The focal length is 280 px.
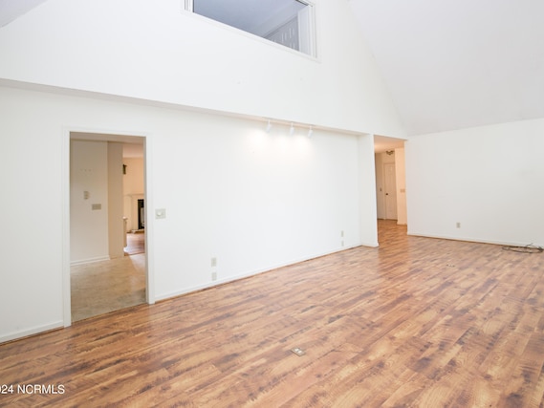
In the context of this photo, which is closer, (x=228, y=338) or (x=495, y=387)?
(x=495, y=387)

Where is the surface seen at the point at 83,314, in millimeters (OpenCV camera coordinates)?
(-2094, 1237, 3257)

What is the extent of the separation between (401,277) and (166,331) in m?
3.14

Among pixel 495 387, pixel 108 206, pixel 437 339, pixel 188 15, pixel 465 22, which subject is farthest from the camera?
pixel 108 206

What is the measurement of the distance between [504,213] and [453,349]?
5003 millimetres

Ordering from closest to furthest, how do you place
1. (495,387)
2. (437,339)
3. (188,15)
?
(495,387) → (437,339) → (188,15)

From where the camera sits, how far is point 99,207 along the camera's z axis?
5.68 meters

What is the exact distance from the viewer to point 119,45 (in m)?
3.02

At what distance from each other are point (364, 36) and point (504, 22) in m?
2.30

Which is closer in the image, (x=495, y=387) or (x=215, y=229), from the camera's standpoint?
(x=495, y=387)

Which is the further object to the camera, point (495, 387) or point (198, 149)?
point (198, 149)

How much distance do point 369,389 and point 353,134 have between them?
5.02 metres

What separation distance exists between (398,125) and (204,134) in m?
5.01

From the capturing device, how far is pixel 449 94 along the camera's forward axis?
5611 mm

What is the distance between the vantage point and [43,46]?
2.66m

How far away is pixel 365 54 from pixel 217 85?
143 inches

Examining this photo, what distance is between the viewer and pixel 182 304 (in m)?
3.43

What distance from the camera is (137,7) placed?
3.12m

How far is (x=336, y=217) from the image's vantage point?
5714 millimetres

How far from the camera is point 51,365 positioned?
2.31 metres

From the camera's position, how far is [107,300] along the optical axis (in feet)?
12.0

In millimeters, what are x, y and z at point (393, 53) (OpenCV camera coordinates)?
(2418, -2982, 5505)

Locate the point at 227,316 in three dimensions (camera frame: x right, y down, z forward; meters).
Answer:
(-0.47, 1.21, 3.05)
